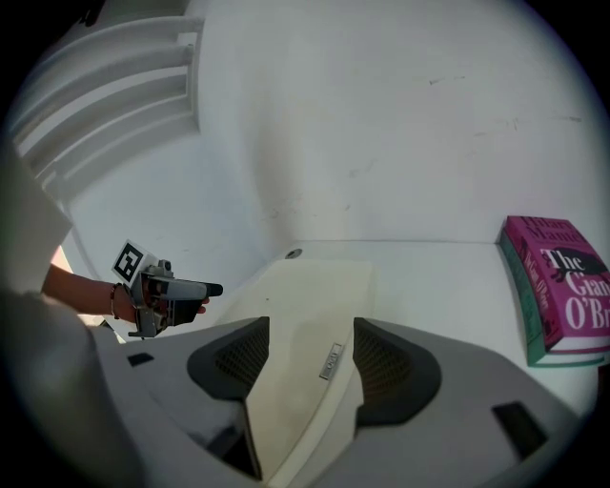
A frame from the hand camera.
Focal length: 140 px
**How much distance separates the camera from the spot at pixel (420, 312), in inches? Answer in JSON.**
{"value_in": 7}

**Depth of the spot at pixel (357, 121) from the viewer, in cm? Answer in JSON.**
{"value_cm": 24}

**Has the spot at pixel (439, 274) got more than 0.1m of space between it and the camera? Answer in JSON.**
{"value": true}

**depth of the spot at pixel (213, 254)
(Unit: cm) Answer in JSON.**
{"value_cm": 78}

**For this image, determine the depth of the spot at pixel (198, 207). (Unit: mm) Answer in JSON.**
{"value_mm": 708}

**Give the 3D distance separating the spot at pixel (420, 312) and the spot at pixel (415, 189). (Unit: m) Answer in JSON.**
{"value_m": 0.23}

